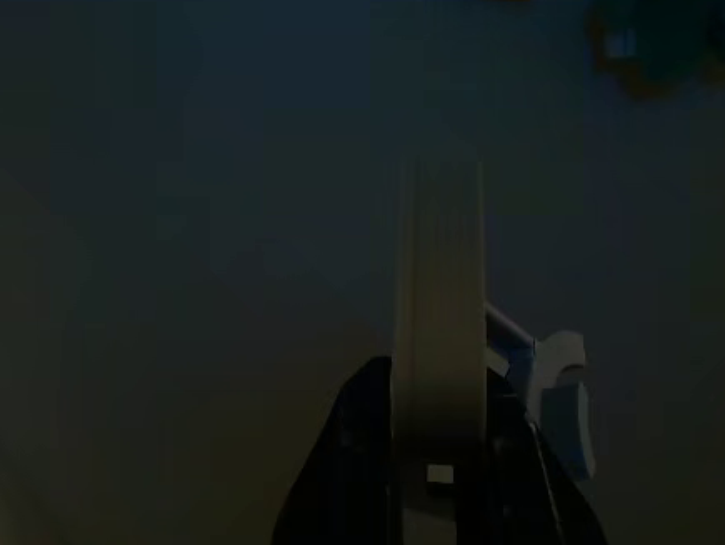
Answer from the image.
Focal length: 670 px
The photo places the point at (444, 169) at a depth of 91mm.
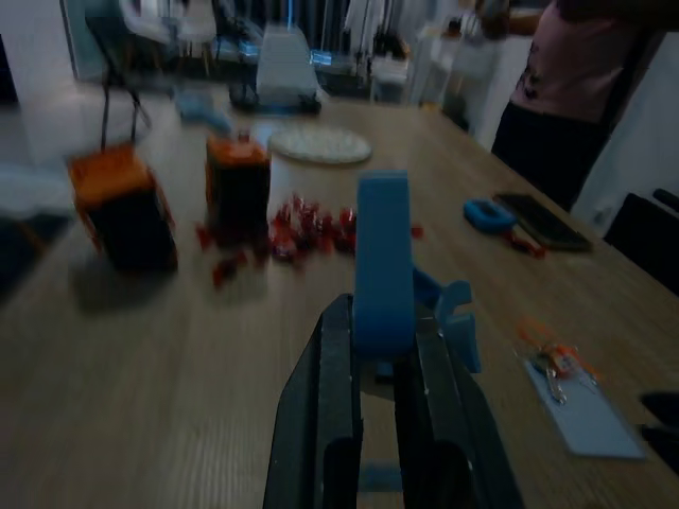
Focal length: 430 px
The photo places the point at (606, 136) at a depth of 1021mm.
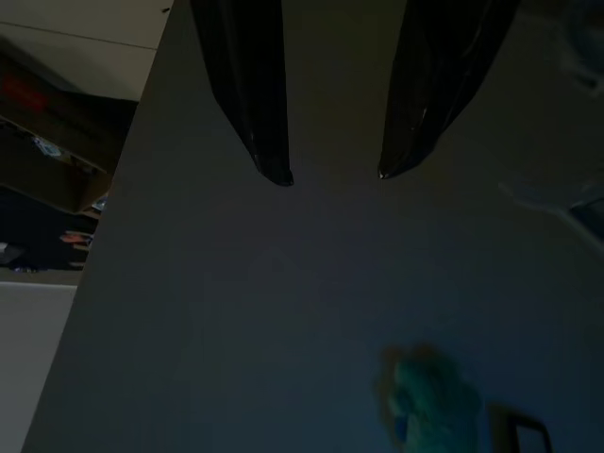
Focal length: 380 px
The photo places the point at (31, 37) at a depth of 902mm.
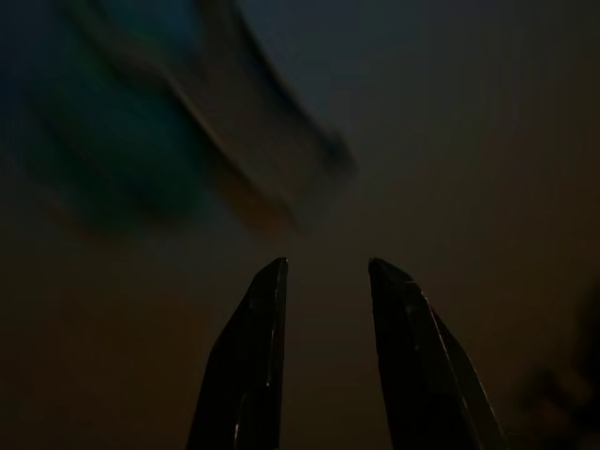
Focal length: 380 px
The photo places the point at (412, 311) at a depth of 82mm.
